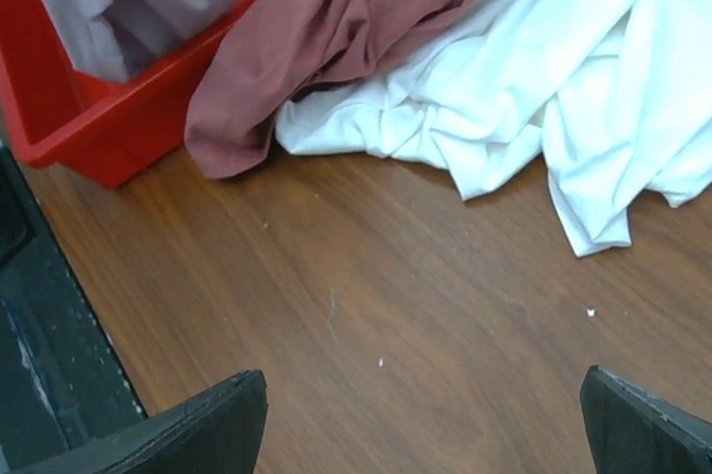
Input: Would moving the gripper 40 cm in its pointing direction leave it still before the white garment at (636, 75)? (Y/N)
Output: N.
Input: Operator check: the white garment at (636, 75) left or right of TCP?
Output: Right.
